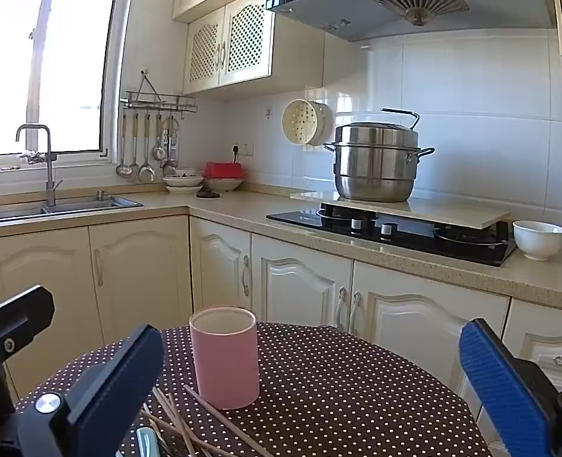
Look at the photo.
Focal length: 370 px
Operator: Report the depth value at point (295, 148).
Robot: Around 71.7 inches.
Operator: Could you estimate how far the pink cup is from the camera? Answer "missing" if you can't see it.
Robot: Around 15.7 inches.
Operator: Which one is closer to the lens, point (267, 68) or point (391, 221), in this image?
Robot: Point (391, 221).
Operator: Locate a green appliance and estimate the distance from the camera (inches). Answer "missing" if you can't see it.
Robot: missing
